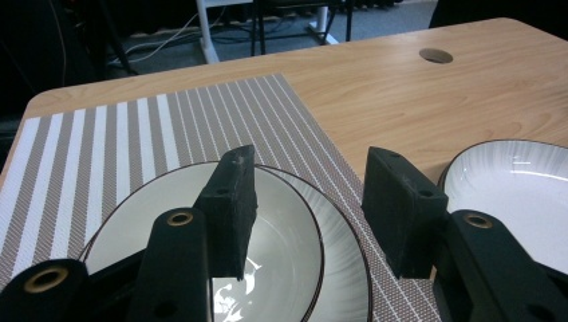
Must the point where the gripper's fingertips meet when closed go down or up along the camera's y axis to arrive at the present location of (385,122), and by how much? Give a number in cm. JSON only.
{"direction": "up", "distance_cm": 5.0}

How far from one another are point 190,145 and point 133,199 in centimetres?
13.9

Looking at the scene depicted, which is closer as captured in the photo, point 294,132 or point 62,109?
point 294,132

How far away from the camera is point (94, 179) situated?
0.264 m

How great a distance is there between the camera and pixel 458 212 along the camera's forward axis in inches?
2.82

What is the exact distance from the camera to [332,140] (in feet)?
1.004

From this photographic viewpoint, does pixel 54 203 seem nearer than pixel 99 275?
No

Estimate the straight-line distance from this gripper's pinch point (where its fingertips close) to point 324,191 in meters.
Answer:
0.150

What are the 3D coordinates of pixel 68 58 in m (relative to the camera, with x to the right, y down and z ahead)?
(-0.800, -0.385, 1.075)

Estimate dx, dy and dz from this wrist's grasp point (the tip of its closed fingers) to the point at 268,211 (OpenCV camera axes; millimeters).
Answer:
(-20, 24, 67)

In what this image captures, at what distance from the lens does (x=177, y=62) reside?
163.7cm

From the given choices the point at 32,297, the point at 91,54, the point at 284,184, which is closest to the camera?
the point at 32,297

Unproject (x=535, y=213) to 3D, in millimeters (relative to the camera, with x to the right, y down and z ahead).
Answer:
(203, 42, 232)

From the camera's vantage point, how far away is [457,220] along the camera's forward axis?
0.225ft

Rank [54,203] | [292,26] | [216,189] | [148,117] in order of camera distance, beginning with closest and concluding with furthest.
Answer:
[216,189], [54,203], [148,117], [292,26]

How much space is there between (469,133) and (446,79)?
0.374 ft

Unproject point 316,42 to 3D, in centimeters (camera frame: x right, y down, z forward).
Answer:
(20.9, -73.8, 179.8)

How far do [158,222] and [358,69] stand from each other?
0.395 m

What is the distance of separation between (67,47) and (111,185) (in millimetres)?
1112

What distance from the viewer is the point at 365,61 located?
42.8 centimetres

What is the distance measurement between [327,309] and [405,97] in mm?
280

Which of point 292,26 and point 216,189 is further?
point 292,26

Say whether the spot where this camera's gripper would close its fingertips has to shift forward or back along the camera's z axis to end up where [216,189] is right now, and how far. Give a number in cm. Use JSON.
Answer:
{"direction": "back", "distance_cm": 3.3}

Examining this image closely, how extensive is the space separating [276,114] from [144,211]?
0.201 metres

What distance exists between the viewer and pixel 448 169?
22.4 centimetres

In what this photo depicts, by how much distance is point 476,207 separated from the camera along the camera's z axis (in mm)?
232

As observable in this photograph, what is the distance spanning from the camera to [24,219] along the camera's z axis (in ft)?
0.770
